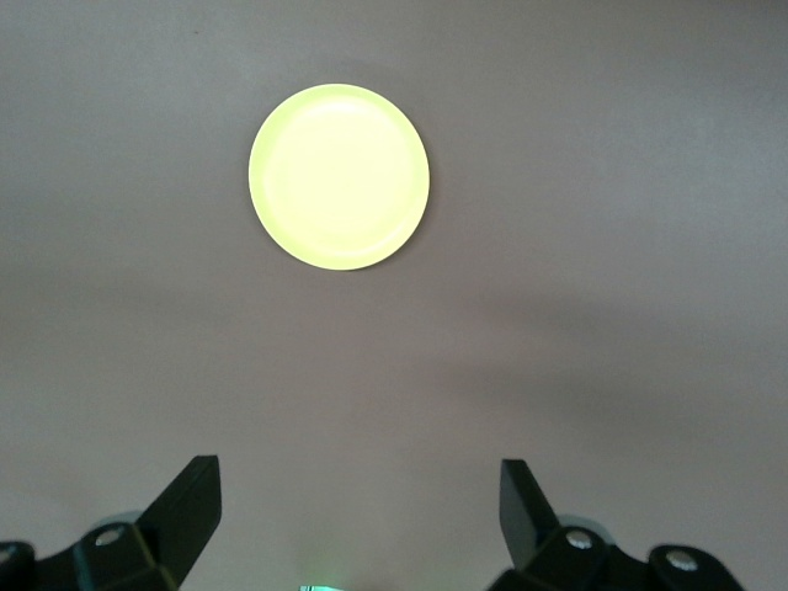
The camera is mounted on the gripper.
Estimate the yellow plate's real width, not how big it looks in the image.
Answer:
18 cm
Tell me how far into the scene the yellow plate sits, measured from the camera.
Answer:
49 cm
